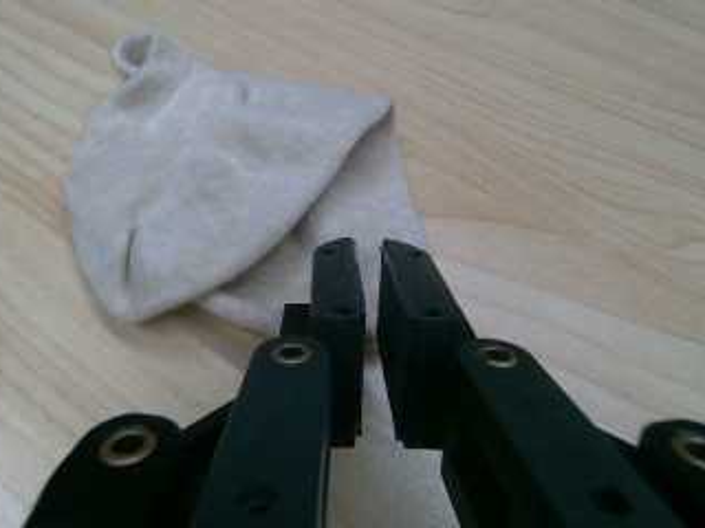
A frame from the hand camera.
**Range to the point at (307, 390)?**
About 63 mm

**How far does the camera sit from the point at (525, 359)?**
About 71 mm

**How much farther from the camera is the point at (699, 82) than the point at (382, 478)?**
About 98 mm

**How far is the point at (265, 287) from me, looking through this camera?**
About 109 mm

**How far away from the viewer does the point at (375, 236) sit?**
About 127 mm

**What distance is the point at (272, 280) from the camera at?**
About 110 mm

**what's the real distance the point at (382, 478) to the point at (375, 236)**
About 59 mm

